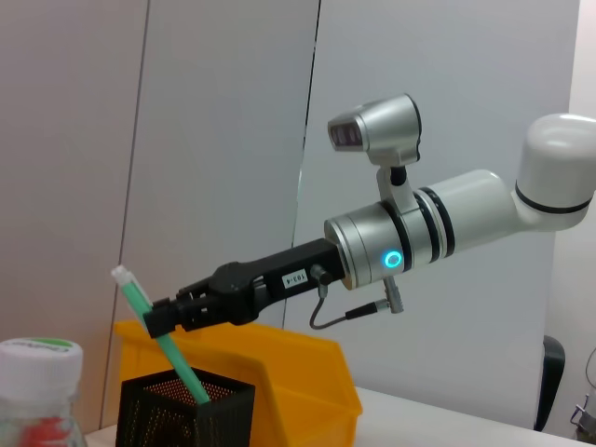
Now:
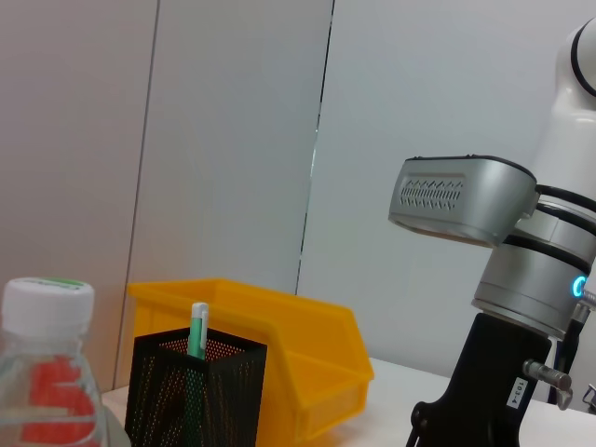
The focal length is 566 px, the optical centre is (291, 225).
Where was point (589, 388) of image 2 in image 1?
[577, 409]
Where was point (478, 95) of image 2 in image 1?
[457, 127]
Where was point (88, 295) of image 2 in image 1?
[76, 357]
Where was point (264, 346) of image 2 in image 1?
[252, 387]
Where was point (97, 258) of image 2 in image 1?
[83, 297]
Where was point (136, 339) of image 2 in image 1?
[123, 383]
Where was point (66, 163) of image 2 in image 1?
[53, 204]
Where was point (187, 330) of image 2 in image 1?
[173, 372]
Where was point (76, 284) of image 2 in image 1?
[65, 345]
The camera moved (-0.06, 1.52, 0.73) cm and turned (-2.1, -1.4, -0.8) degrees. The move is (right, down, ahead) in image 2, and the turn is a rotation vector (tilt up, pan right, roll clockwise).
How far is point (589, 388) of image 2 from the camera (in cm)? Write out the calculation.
In image 1: (577, 409)
Lens distortion: small
With the camera's turn undone = (577, 409) rotated by (2.1, 1.4, 0.8) degrees = (589, 393)
Parallax in y = 393 − 388 = 5 px, too small to triangulate
Estimated depth ≈ 181.6 cm
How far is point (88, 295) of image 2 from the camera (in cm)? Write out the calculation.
In image 1: (76, 357)
Lens distortion: small
With the camera's turn undone = (76, 357) rotated by (2.1, 1.4, 0.8) degrees = (92, 331)
Parallax in y = 331 − 295 = 36 px
Pixels from centre = 331 − 225 = 106 px
Depth = (focal length × move down − pixels from centre × move ahead) / parallax = (566 × 1.52 − 106 × 0.73) / 36 = (860.32 − 77.38) / 36 = 782.94 / 36 = 21.7 cm
